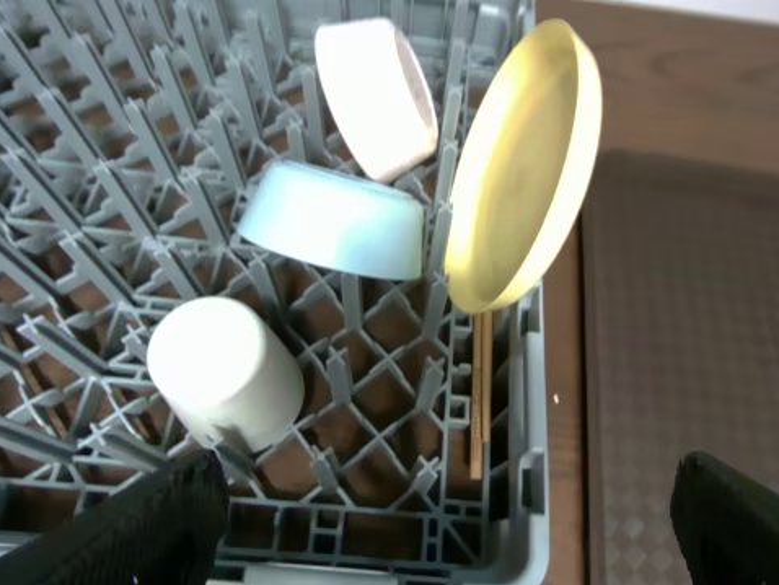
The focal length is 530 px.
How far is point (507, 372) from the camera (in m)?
0.35
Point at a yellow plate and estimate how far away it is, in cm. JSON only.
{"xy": [532, 144], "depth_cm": 35.8}
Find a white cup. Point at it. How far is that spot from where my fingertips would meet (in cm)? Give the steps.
Where the fingertips would meet: at (438, 481), depth ~ 9.5 cm
White cup: at (220, 364), depth ~ 26.1 cm
Ahead = object depth - fingertip depth = 26.1 - 9.5 = 16.6 cm
Right of the fingertips ~ -10.9 cm
Down from the fingertips ~ 0.1 cm
Straight-line distance = sqrt(ahead**2 + right**2 + down**2) = sqrt(16.6**2 + (-10.9)**2 + 0.1**2) = 19.9 cm
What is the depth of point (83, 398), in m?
0.33
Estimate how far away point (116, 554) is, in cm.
6.9
